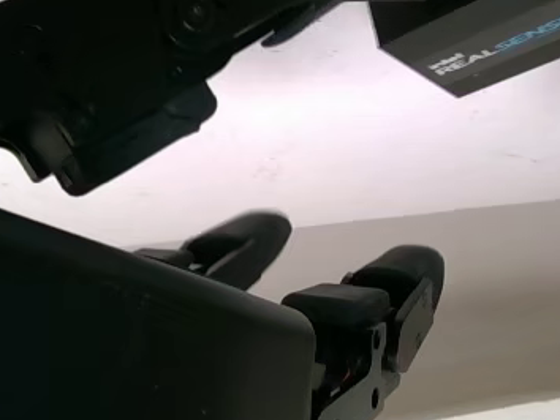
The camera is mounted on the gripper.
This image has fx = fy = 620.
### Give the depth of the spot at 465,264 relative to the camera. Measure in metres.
Roughly 1.146 m

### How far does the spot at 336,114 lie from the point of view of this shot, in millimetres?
Roughly 445 mm

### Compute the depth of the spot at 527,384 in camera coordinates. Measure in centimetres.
Roughly 111.7 cm

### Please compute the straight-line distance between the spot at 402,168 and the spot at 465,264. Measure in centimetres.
Roughly 59.5 cm

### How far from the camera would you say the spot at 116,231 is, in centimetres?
Roughly 68.0 cm

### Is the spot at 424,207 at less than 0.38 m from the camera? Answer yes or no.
No

